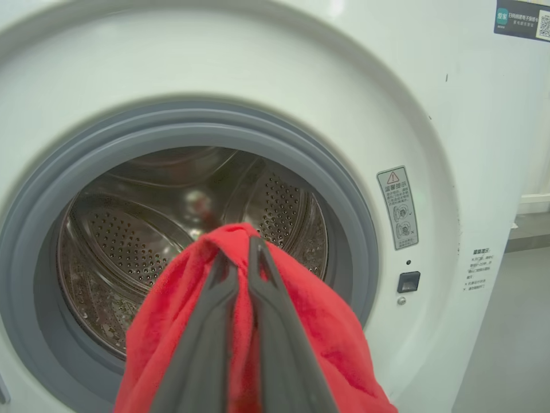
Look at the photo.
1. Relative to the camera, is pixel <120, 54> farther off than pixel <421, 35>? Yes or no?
no
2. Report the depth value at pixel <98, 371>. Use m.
0.266 m or so.
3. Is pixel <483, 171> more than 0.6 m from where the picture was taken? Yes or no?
no
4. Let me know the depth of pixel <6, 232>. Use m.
It's roughly 0.171 m from the lens.
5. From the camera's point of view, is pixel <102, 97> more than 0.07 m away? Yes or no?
yes
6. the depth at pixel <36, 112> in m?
Somewhere near 0.155 m.
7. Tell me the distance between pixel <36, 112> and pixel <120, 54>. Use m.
Approximately 0.066 m.
